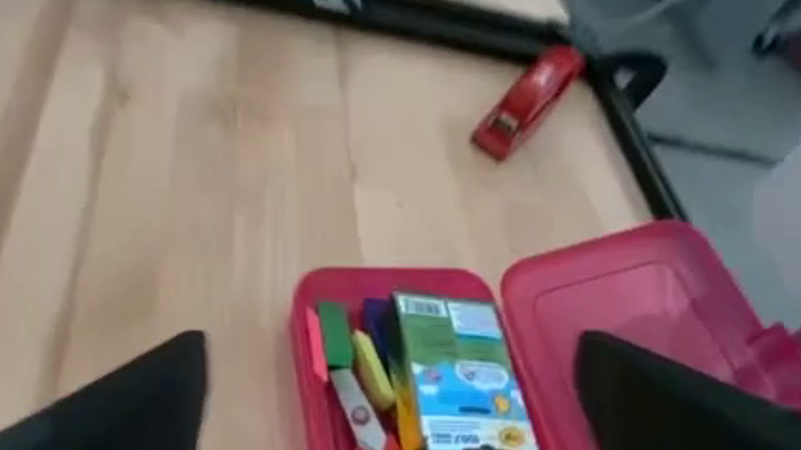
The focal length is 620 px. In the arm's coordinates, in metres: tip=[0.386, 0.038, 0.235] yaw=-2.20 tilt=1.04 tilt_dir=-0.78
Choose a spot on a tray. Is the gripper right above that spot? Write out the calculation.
Tray: at (306, 401)
Spot straight below the gripper: below the image
Error right in the image ≈ 0.035 m
Error up in the image ≈ 0.100 m
Image right, in the arm's axes = (cos(yaw), sin(yaw)) = (cos(-2.20), sin(-2.20)) = (-0.589, -0.808)
Image up, in the arm's axes = (-sin(yaw), cos(yaw)) = (0.808, -0.589)
Move = error right * image right + error up * image up = 0.035 * (-0.589, -0.808) + 0.100 * (0.808, -0.589) = (0.060, -0.087) m
Target = tip + move = (0.386, 0.038) + (0.060, -0.087) = (0.446, -0.049) m
Distance to move = sqrt(0.060^2 + (-0.087)^2) = 0.106 m
Lined up (within 0.02 m)? 0.106 >= 0.02, so no
